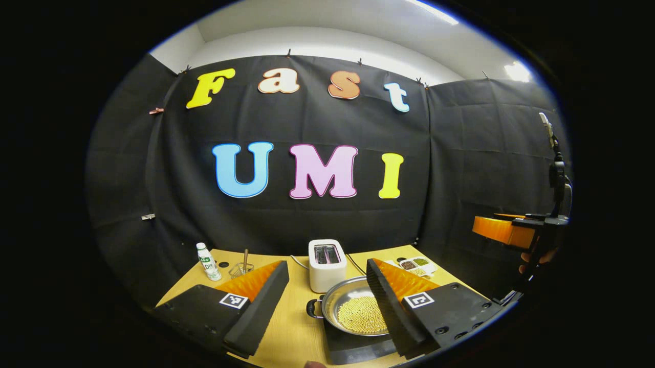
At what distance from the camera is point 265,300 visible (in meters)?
0.07

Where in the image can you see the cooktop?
[352,347]

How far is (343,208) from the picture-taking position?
0.93m

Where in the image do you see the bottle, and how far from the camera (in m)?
[208, 261], 0.424 m

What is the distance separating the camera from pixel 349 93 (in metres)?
0.82

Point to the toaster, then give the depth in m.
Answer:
(326,265), 0.465 m

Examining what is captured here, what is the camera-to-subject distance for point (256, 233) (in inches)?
32.35

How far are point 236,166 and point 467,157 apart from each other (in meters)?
1.32

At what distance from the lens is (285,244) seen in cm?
87.7

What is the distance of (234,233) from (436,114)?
5.175 feet

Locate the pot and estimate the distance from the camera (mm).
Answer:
(352, 311), 322 mm

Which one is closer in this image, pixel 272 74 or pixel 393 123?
pixel 272 74

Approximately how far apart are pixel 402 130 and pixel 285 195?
84.2cm

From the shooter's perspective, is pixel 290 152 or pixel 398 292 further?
pixel 290 152

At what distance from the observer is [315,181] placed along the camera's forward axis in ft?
2.84

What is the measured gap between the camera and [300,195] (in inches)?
33.79

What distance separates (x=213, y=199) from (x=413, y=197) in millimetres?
1230

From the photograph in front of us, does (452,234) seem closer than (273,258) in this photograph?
No

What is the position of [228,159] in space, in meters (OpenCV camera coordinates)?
(-0.521, -0.164, 0.721)

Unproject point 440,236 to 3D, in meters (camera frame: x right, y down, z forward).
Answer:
(0.764, 0.391, 0.917)

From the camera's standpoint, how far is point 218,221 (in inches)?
29.13
